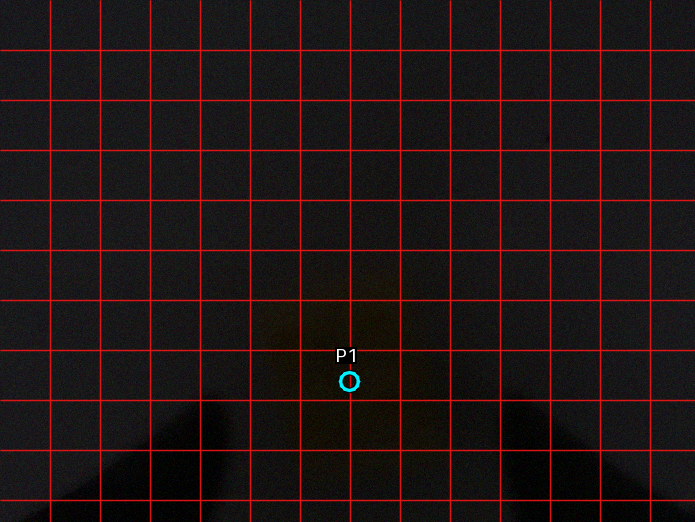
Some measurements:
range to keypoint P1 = 8 cm
